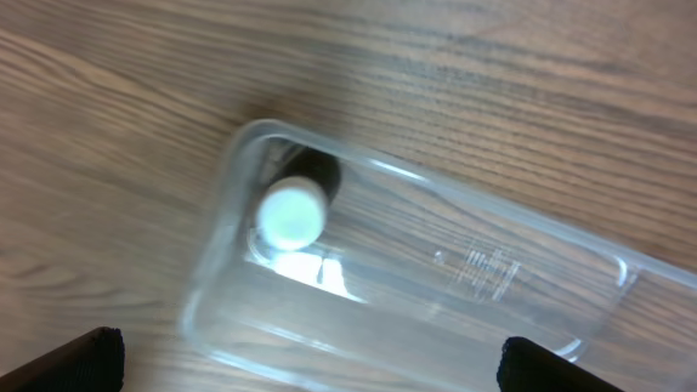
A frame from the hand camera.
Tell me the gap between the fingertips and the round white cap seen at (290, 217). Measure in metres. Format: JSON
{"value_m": 0.082}
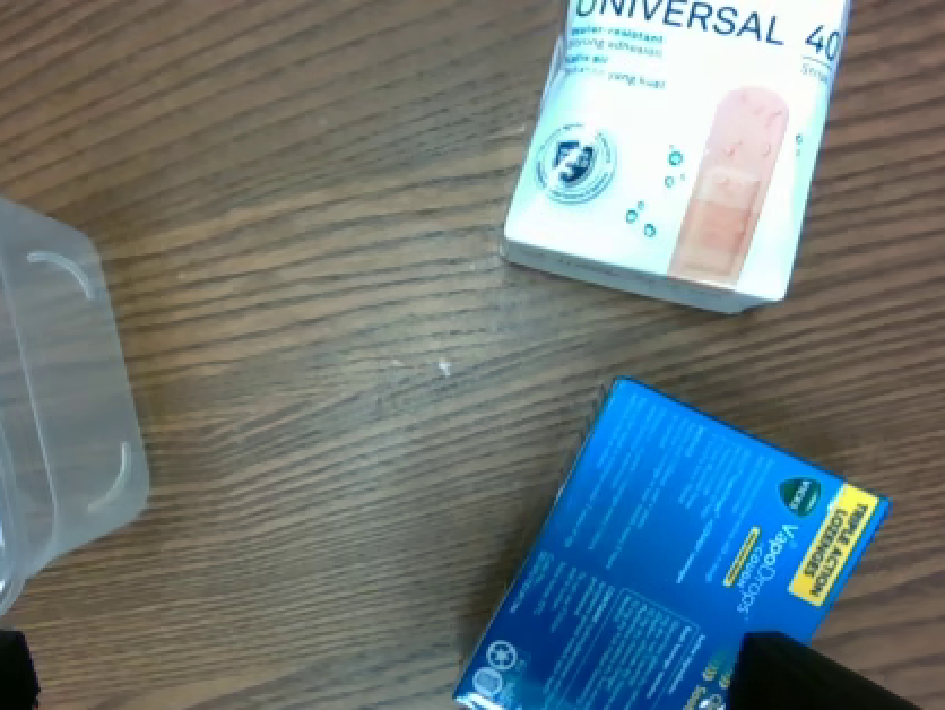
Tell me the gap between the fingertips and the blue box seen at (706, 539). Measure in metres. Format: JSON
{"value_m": 0.149}
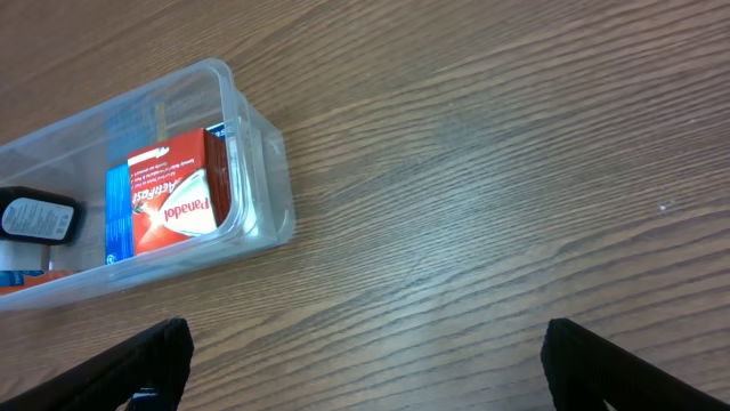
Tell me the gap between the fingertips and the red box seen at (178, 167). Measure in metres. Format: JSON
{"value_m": 0.230}
